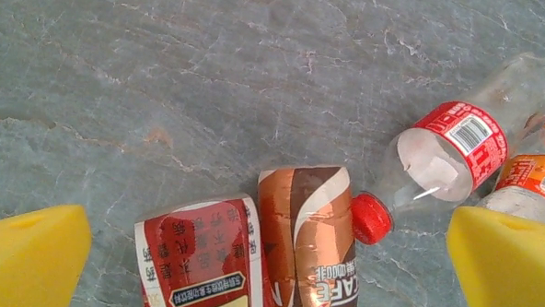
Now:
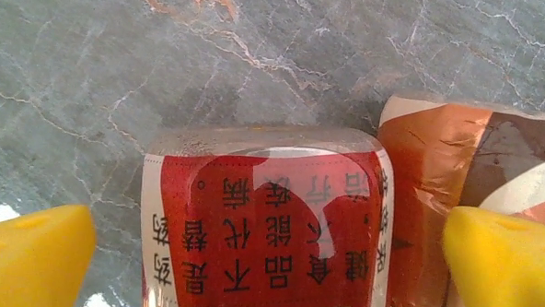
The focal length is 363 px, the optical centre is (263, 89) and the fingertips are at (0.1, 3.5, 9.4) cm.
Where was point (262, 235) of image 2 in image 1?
[193, 245]
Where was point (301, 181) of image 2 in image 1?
[207, 217]
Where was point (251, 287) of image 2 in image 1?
[192, 270]
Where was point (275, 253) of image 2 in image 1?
[200, 252]
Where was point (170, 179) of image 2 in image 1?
[148, 230]
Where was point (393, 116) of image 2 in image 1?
[261, 182]
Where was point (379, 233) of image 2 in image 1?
[248, 235]
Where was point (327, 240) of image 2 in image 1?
[223, 241]
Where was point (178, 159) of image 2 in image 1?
[151, 220]
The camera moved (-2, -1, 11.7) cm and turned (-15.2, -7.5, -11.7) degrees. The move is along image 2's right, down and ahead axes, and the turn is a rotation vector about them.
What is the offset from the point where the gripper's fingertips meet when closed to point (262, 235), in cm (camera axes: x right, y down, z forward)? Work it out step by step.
In image 1: (193, 245)
Lens distortion: small
With the camera's turn undone = (193, 245) rotated by (15.2, 7.5, 11.7) degrees = (226, 128)
Parallax in y = 128 − 235 = -107 px
Pixels from centre = 128 − 89 = 39 px
Depth = (focal length × move down − pixels from centre × move ahead) ÷ parallax = (363 × (-1) − 39 × 11.7) ÷ (-107) = (-363 − 456.3) ÷ (-107) = -819.3 ÷ (-107) = 7.7 cm
Right of the camera = (x − centre x) × depth ÷ focal length = (262 − 263) × 7.7 ÷ 363 = 0.0 cm
Down from the camera = (y − centre y) × depth ÷ focal length = (235 − 89) × 7.7 ÷ 363 = 3.1 cm
From the fingertips = (right, down, depth) − fingertips = (0.0, 3.1, 7.7) − (0.1, 3.5, 9.4) = (-0.1, -0.4, -1.7) cm
Would closing now pinch that exact spot? maybe
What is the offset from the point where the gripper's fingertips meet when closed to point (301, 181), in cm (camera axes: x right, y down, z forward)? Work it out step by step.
In image 1: (207, 217)
Lens distortion: small
With the camera's turn undone = (207, 217) rotated by (15.2, 7.5, 11.7) degrees = (243, 107)
Parallax in y = 107 − 181 = -74 px
Pixels from centre = 107 − 89 = 18 px
Depth = (focal length × move down − pixels from centre × move ahead) ÷ parallax = (363 × (-1) − 18 × 11.7) ÷ (-74) = (-363 − 210.6) ÷ (-74) = -573.6 ÷ (-74) = 7.8 cm
Right of the camera = (x − centre x) × depth ÷ focal length = (301 − 263) × 7.8 ÷ 363 = 0.8 cm
Down from the camera = (y − centre y) × depth ÷ focal length = (181 − 89) × 7.8 ÷ 363 = 2.0 cm
From the fingertips = (right, down, depth) − fingertips = (0.8, 2.0, 7.8) − (0.1, 3.5, 9.4) = (0.7, -1.5, -1.6) cm
Would closing now pinch that exact spot? no
